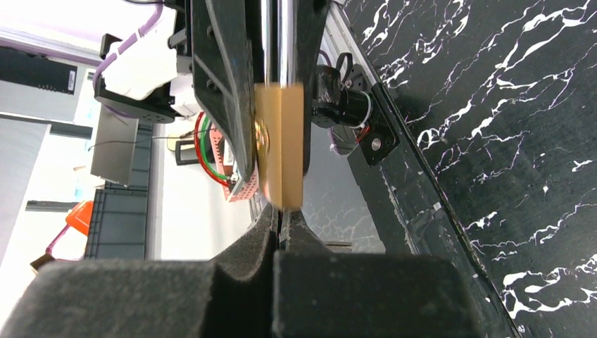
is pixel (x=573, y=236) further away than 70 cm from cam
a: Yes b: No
b: No
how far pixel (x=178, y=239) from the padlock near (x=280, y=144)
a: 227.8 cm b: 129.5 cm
a: 227.8 cm
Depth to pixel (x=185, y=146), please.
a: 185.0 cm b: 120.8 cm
a: 185.0 cm
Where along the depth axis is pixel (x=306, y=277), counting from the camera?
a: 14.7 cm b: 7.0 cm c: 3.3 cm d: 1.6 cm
c: 3.3 cm
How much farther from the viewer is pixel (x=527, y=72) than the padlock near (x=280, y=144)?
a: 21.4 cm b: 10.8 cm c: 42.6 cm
a: 21.4 cm
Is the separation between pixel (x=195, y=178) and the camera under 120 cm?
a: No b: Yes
a: No
